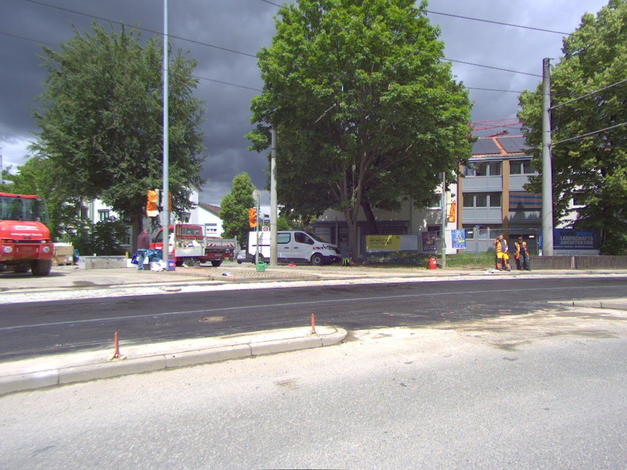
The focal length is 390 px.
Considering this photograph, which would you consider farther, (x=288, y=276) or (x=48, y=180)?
(x=48, y=180)

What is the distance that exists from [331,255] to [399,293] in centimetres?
1102

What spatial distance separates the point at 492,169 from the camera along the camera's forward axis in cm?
3450

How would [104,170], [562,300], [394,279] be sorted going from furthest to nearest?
[104,170], [394,279], [562,300]

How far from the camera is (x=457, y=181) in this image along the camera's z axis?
33.6 m

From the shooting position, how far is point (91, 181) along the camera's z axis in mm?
32087

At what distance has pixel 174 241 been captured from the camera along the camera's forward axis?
21008mm

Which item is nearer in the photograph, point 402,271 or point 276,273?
point 276,273

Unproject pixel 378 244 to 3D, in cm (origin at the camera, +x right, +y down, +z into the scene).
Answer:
(434, 64, 2601)

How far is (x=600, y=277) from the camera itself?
1360cm

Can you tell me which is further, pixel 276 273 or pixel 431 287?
pixel 276 273

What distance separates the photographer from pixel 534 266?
17.4 m

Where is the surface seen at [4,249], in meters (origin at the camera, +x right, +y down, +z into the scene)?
(-9.31, 0.42, 11.40)

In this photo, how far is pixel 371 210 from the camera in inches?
1410

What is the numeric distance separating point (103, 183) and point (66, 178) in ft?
11.0

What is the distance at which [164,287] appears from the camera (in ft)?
32.9

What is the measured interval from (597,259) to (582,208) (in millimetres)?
8492

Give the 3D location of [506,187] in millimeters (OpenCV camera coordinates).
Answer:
(16154, -3853, 32641)

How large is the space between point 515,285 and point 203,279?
944 centimetres

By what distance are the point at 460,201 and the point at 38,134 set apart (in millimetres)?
35149

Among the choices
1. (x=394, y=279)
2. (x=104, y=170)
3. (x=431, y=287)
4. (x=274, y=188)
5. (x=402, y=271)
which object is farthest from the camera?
(x=104, y=170)

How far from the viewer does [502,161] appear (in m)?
32.8

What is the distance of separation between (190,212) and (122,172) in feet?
64.0
